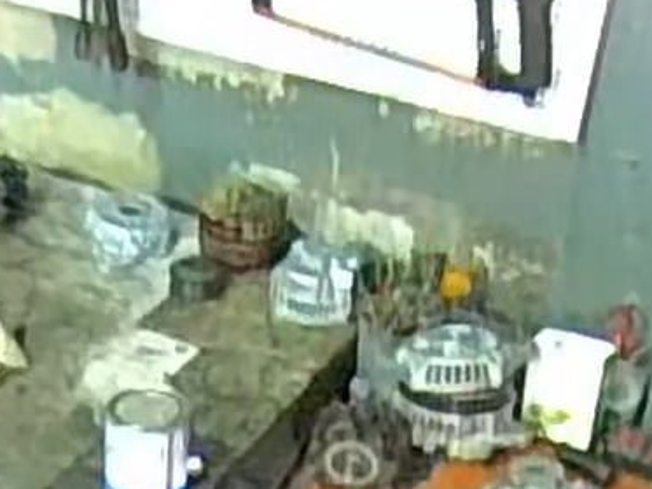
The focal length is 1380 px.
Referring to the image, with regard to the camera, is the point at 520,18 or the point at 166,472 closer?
the point at 166,472

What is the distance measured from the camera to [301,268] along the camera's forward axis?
1.77 m

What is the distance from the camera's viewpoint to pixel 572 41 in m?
1.67

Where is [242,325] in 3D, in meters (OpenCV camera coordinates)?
(-0.106, 0.103, 1.746)

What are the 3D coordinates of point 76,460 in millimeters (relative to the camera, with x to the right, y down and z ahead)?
(-269, 232, 1479)

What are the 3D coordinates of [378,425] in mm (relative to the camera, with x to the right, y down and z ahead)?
(62, 214, 1627)

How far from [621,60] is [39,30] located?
0.86 meters

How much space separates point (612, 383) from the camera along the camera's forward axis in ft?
5.76

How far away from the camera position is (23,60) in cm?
206.1

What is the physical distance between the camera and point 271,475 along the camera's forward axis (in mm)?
1537

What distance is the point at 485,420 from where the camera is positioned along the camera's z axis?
160.2 cm

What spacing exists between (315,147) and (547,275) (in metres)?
0.36

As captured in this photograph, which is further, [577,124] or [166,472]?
[577,124]

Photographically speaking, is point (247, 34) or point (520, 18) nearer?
point (520, 18)

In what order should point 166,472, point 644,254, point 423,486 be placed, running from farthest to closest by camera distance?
point 644,254 > point 423,486 > point 166,472

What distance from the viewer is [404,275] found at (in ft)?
5.75

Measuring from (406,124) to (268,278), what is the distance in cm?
27.0

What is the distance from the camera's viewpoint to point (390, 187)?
6.149ft

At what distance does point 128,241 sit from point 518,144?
530 millimetres

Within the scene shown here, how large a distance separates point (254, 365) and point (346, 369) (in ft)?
0.45

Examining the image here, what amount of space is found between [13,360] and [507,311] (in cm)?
66.0

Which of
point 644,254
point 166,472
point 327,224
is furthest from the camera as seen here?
point 327,224

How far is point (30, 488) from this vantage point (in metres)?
1.40
